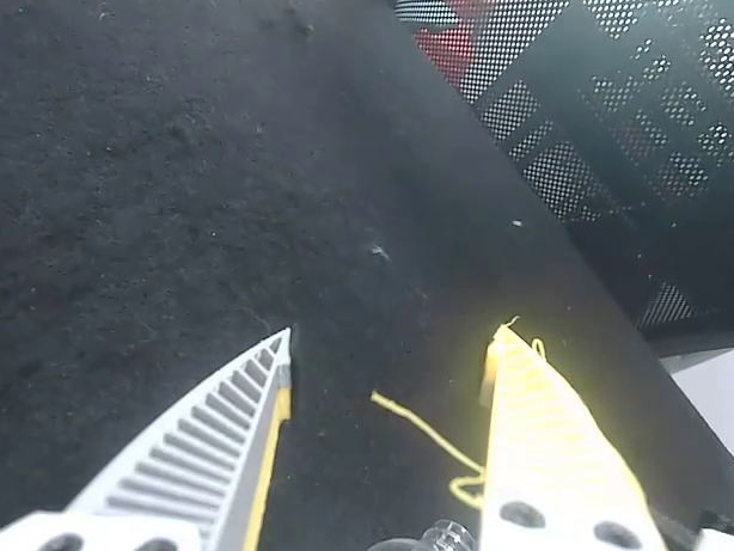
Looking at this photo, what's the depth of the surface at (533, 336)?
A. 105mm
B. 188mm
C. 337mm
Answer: C. 337mm
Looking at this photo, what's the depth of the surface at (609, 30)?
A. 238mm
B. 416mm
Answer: B. 416mm
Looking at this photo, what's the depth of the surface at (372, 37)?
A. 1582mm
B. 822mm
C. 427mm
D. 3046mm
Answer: C. 427mm
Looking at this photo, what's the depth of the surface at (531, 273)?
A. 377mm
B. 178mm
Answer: A. 377mm
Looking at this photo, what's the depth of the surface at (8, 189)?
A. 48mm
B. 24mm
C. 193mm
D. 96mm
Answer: C. 193mm
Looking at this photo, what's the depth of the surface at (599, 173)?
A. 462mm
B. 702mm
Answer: A. 462mm
